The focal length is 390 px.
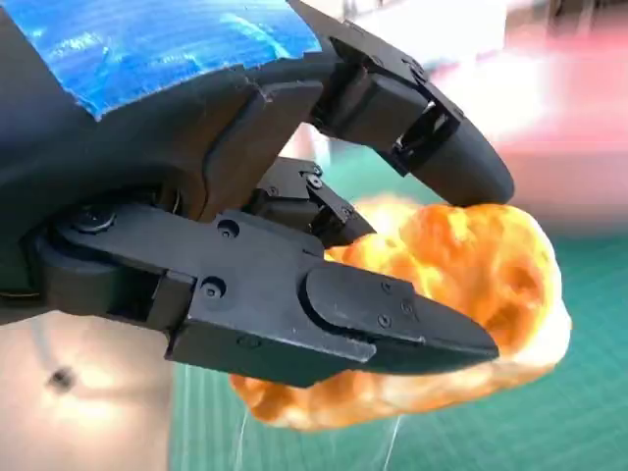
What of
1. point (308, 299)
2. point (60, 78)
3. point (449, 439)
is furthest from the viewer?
point (449, 439)

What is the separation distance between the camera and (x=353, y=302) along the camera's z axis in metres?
0.077

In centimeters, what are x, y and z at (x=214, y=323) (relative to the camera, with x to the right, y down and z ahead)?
(-1.6, 1.4, 6.3)

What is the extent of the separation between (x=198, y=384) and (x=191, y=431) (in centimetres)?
3.3

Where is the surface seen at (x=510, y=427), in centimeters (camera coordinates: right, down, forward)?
(9.5, 9.1, 18.3)

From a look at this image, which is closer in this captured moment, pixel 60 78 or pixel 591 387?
pixel 60 78

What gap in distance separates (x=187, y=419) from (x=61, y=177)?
215 millimetres

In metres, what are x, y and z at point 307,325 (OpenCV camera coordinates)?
(-0.001, 0.016, 0.072)

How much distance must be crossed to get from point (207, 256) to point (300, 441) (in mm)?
168

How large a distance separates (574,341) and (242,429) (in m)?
0.189

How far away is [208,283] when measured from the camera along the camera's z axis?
0.068 m

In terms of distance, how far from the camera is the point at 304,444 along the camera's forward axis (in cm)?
19.8

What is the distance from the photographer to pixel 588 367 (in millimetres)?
196

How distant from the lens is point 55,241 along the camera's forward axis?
0.190ft

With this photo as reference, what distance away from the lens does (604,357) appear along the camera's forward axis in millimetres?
198

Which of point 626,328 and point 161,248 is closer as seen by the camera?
point 161,248

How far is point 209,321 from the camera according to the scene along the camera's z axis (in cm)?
6.3

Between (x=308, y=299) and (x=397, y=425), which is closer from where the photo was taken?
(x=308, y=299)

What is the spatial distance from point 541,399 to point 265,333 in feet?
0.603

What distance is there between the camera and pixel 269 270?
0.073 m

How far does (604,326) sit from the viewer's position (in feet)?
0.698

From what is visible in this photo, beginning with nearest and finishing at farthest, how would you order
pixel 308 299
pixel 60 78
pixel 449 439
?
pixel 60 78, pixel 308 299, pixel 449 439

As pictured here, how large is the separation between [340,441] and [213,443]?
0.071 m
